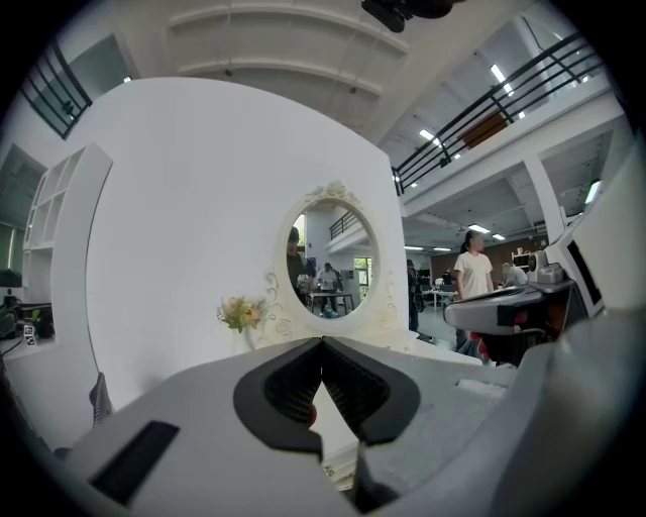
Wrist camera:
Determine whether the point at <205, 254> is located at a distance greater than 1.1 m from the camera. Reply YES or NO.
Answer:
NO.
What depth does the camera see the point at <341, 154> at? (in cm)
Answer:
The z-distance from the camera to the point at <341, 154> is 79.6 cm.
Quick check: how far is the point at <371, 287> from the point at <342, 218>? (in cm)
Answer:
Between the point at <371, 287> and the point at <342, 218>, the distance is 38.2 cm.
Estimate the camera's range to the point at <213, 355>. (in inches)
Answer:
The camera is separated from the point at <213, 355> by 19.7 in.
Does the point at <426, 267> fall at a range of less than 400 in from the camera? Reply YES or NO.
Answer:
YES.
